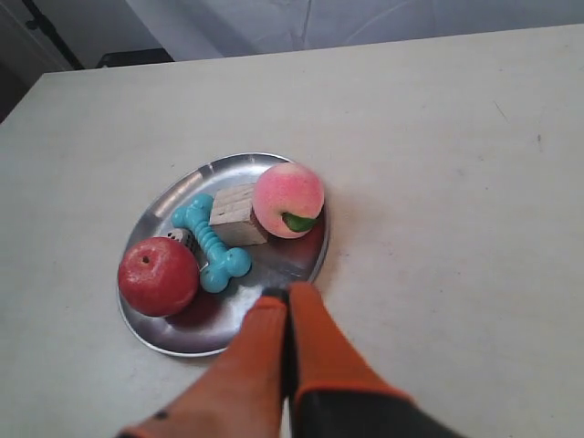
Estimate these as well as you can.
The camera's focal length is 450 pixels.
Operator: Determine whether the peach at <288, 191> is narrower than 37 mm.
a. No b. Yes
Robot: a
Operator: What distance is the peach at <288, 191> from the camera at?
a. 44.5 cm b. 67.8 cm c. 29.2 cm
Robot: a
